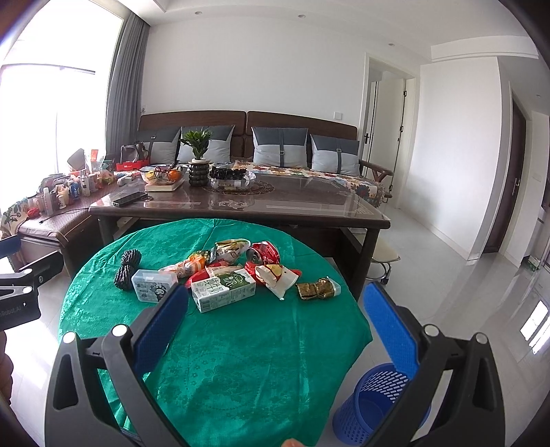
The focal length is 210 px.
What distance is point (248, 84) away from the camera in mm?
1930

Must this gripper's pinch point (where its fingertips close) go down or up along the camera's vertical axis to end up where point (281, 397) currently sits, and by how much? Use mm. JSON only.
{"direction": "down", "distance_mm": 194}

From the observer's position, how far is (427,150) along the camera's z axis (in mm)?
2089

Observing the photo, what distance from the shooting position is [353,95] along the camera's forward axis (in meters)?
2.043

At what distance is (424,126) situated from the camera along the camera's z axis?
81.84 inches

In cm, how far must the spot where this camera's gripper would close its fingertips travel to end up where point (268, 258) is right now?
34.7

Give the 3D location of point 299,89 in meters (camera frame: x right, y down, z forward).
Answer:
(0.292, -1.550, 1.989)

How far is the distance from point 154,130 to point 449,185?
11.221 feet

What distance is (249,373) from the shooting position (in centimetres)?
25.2

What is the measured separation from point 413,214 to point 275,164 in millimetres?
1983

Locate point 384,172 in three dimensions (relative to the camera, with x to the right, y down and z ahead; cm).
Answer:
(104.4, -52.0, 175.6)

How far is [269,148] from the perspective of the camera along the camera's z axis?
6.575ft

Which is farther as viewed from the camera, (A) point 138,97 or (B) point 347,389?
(A) point 138,97

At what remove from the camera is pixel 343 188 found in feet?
4.079

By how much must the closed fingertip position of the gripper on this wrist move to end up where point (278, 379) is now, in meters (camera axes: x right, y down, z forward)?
(0.006, 0.181, 0.118)

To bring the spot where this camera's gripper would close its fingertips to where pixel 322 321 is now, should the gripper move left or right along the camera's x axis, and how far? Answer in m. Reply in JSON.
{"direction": "right", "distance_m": 0.090}

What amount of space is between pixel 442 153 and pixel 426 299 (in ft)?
6.300

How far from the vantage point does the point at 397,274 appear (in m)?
1.272

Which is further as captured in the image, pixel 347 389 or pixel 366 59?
pixel 366 59

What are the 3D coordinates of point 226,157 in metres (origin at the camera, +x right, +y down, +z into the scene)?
(-0.473, -0.703, 1.995)

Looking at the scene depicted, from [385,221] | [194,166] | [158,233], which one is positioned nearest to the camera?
[158,233]

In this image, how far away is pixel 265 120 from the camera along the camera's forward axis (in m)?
2.055

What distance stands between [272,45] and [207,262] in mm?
2495

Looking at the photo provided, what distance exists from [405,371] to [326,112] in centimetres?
254.8

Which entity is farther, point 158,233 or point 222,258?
point 158,233

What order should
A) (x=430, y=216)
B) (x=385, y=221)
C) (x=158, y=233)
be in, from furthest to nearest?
(x=430, y=216)
(x=385, y=221)
(x=158, y=233)

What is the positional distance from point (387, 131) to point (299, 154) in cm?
181.6
